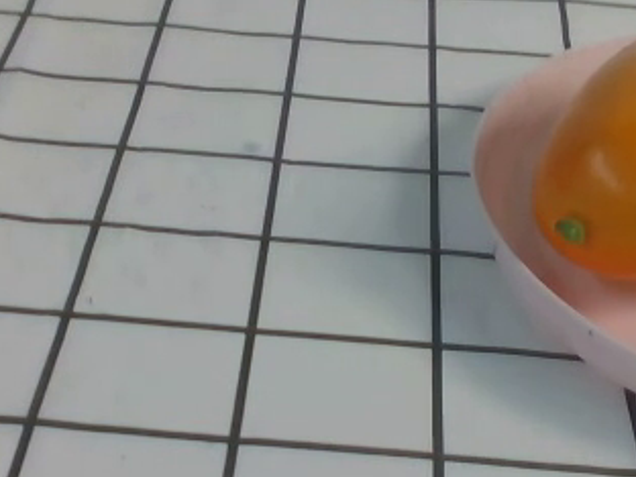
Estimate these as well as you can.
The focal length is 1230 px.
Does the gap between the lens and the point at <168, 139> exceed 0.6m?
no
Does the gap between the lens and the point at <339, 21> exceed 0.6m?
no
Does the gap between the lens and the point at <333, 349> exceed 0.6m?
no
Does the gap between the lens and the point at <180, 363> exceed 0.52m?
no
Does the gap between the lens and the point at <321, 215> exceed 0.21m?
yes
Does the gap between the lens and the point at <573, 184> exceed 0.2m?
yes
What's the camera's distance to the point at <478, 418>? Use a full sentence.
The point at <478, 418> is at a depth of 0.296m.
